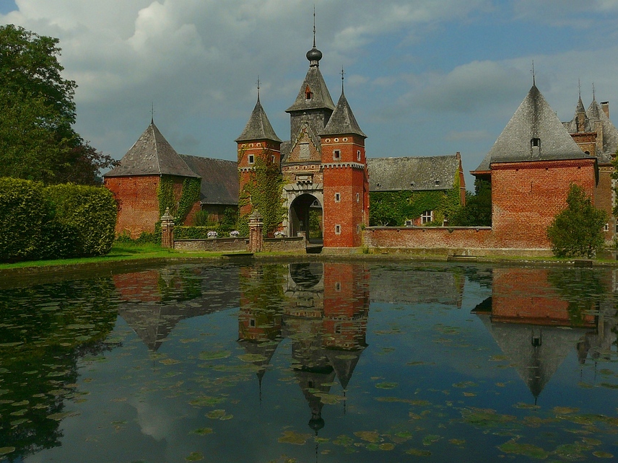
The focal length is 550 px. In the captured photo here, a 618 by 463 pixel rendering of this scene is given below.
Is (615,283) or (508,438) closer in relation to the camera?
(508,438)

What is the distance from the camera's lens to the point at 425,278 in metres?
18.2

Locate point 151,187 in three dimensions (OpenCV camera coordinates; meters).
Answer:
(-10.00, -2.82, 34.70)

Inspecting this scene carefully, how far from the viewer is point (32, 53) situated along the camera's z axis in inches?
1253

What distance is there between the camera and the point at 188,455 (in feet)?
15.4

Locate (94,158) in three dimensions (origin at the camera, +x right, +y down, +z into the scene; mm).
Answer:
(-14109, -4830, 36051)

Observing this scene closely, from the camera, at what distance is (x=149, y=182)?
34.8m

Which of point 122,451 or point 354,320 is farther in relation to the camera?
point 354,320

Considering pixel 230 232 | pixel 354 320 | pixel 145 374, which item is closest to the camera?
pixel 145 374

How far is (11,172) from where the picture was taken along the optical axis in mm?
25973

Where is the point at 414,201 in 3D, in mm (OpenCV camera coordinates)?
(7823, -2231, 40854)

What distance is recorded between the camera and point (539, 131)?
28642mm

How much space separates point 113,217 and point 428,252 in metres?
15.7

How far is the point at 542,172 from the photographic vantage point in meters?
28.1

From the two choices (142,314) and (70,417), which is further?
(142,314)

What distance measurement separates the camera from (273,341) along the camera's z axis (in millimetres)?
8708

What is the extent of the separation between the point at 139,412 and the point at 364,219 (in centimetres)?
2844

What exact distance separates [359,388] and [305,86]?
32.0 metres

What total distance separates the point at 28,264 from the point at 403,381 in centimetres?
1749

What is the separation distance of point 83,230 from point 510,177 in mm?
21157

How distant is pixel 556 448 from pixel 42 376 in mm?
5884

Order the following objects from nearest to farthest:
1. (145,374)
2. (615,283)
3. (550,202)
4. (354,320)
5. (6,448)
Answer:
(6,448), (145,374), (354,320), (615,283), (550,202)

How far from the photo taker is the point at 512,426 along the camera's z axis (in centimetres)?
524
